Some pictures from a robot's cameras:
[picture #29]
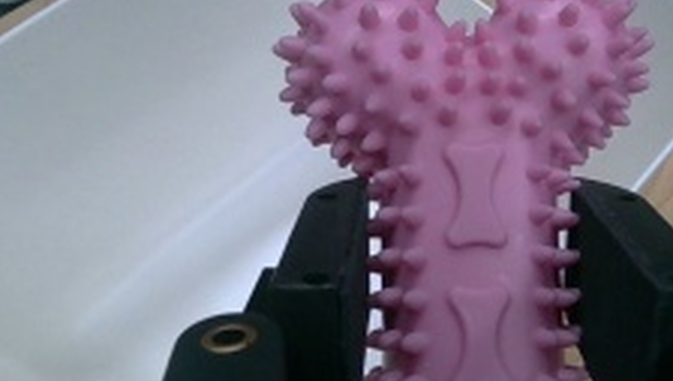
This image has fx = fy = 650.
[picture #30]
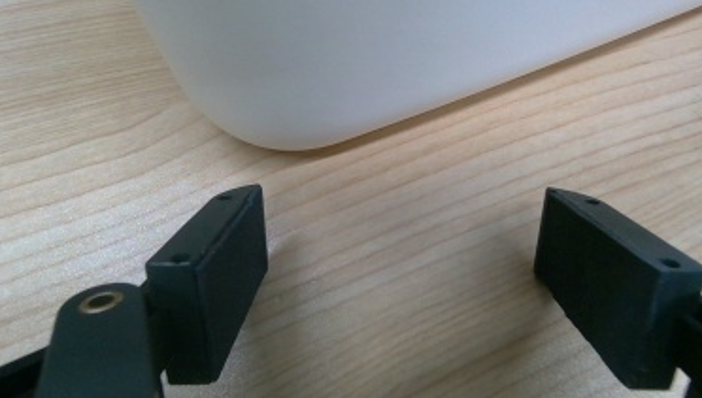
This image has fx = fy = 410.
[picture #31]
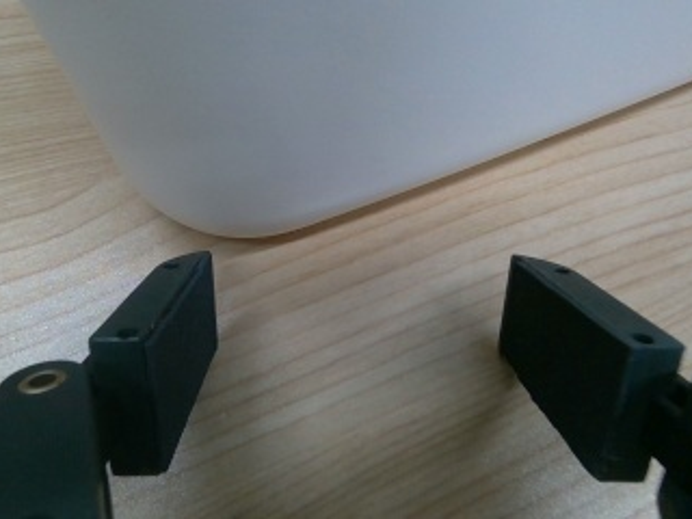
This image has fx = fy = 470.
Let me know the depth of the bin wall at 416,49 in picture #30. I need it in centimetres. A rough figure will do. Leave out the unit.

9

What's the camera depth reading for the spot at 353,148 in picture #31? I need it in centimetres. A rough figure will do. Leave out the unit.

9

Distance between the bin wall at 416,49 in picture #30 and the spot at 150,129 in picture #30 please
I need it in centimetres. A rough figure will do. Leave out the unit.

9

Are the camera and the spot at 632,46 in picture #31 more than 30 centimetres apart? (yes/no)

no

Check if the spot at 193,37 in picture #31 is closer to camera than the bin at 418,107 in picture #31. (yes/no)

yes

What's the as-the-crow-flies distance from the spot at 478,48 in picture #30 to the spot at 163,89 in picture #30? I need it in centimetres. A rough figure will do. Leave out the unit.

10

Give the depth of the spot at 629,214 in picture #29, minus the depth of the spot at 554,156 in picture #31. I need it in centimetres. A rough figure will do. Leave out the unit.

-6

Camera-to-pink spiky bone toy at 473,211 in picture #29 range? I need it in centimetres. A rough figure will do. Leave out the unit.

8

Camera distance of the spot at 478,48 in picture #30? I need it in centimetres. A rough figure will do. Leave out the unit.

10

